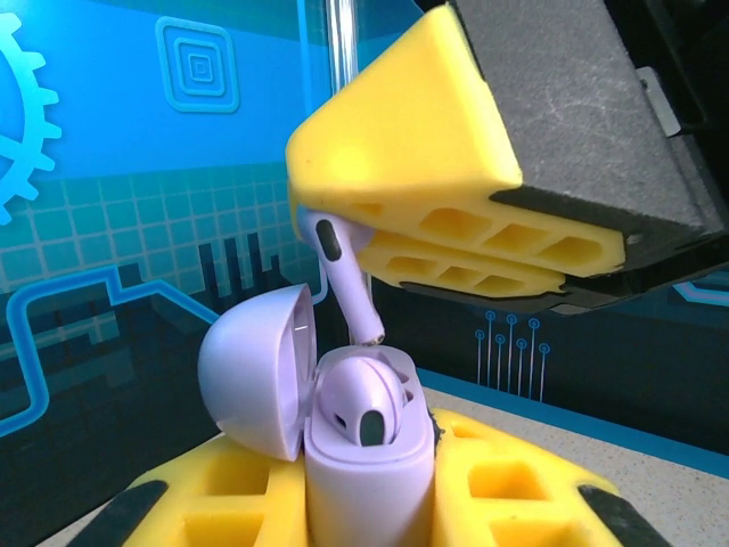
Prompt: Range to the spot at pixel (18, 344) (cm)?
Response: ~47.5cm

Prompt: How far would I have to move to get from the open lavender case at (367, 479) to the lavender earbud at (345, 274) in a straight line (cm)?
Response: ~3.3cm

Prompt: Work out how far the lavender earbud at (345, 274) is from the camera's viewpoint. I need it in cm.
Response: ~7.8cm

